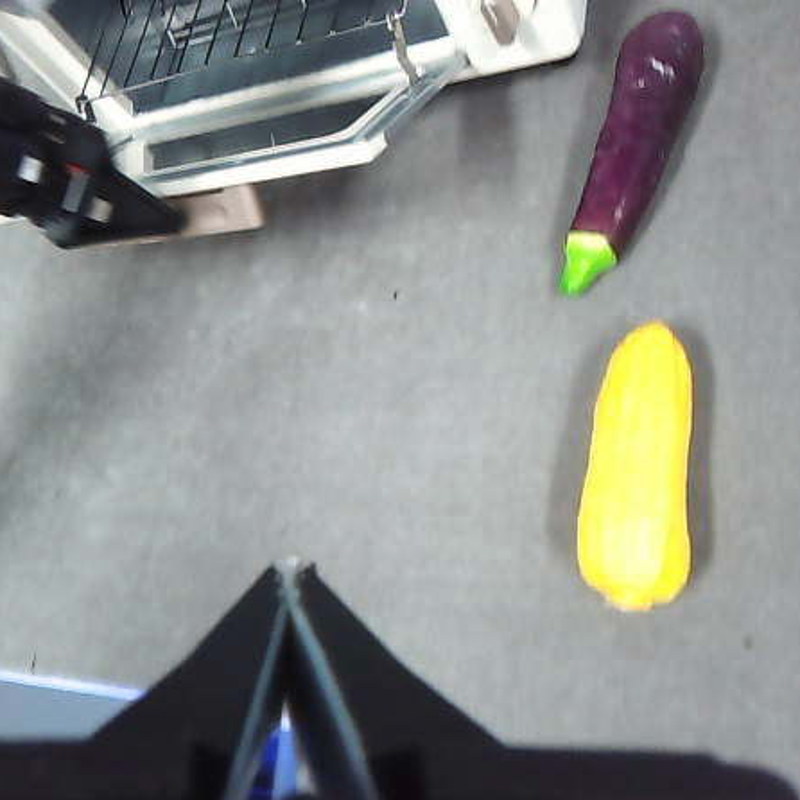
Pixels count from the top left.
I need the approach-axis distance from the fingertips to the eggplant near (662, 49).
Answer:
35.2cm
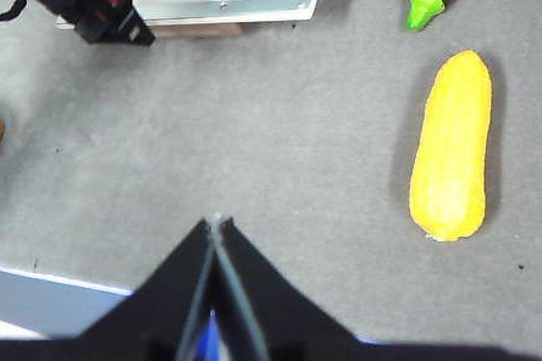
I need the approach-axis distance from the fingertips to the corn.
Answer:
19.8cm
